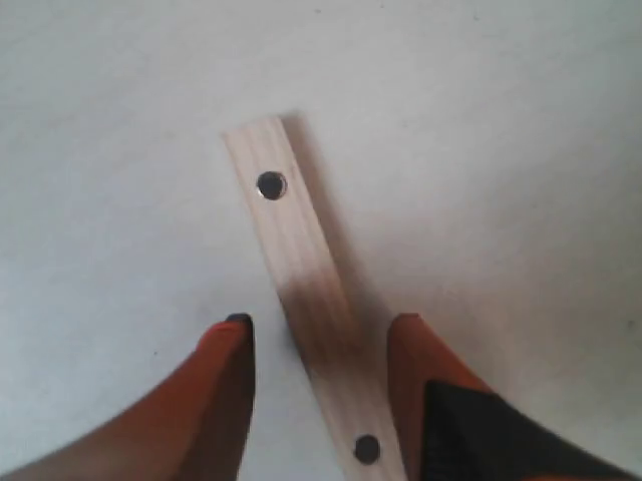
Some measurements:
How far away is the holed stick located at (302, 291) from the hand's fingertips? Measure in mm. Reply in plain English. -> About 18 millimeters.
